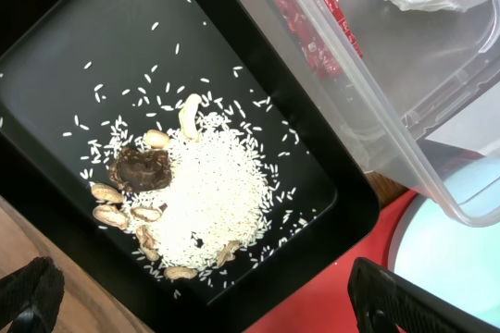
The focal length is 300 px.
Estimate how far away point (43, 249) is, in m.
0.238
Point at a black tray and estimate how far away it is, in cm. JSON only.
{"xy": [30, 166], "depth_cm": 21.8}
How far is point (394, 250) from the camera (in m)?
0.259
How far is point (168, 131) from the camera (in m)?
0.222
